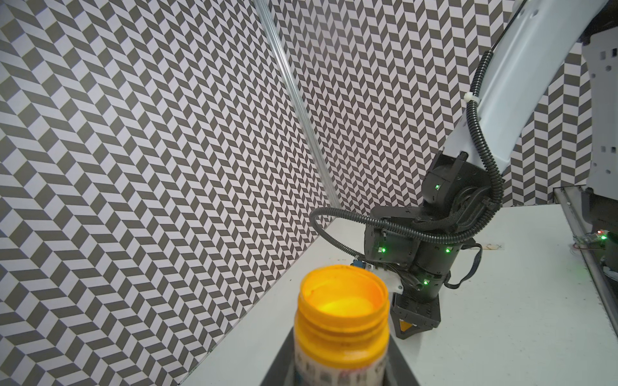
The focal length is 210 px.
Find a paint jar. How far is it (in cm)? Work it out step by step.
Position in the image: (342, 314)
Edges: (294, 325), (388, 325)
Size in pixels = 388 - 294 = 94 px
Actual size ~ 3.0 cm
Depth = focal length * actual size / size in pixels = 210 * 3.0 / 94 = 6.7 cm
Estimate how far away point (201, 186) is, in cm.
55.3
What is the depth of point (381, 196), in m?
0.83
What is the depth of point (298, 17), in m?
0.68
